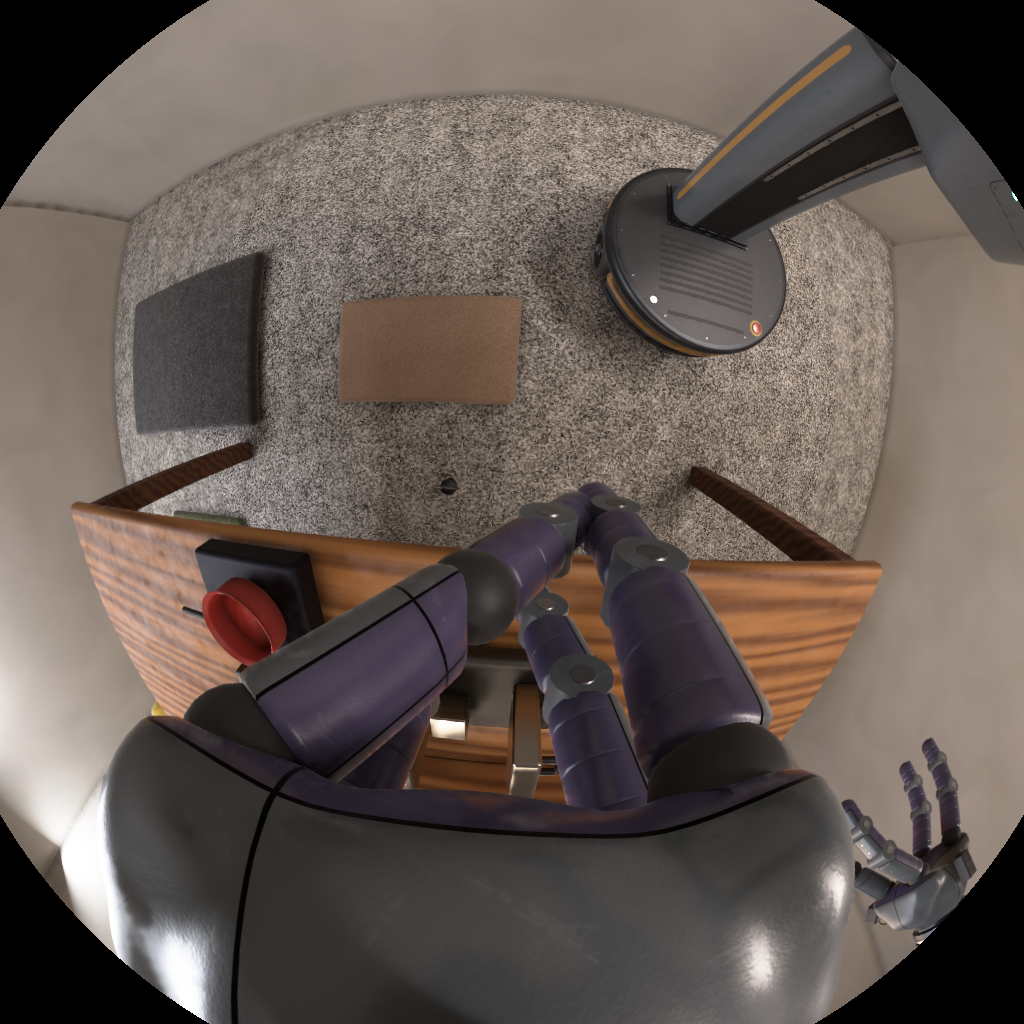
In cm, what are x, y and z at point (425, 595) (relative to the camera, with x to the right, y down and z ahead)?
(-1.6, 1.6, 6.4)

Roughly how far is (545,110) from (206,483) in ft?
6.811

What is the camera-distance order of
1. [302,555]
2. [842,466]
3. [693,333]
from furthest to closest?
[842,466]
[693,333]
[302,555]

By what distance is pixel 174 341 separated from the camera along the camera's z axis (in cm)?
92.6

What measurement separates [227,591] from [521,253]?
1.162 m

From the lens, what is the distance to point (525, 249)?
36.59 inches

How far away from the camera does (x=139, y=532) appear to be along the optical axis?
0.417 metres

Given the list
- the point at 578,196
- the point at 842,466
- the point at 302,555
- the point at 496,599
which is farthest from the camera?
the point at 842,466

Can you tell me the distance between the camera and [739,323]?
2.494 ft

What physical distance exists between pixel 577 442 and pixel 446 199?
3.162 ft

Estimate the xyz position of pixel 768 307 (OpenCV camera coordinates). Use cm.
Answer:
(74.4, -59.3, 73.2)

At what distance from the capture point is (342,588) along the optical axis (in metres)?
0.433

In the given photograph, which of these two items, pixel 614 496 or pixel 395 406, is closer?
pixel 614 496

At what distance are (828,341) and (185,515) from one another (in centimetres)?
300.6

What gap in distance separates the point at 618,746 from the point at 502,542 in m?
0.063

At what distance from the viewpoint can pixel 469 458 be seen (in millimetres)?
1182

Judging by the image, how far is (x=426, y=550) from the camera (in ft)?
1.396

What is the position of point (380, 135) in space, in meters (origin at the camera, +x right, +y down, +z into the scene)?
(-0.486, -1.390, 0.727)

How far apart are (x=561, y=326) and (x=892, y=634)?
2.021m

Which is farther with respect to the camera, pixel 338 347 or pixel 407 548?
pixel 338 347

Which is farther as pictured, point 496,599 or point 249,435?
point 249,435

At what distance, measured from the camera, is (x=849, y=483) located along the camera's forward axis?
3.844ft

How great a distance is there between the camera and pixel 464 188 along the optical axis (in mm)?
842
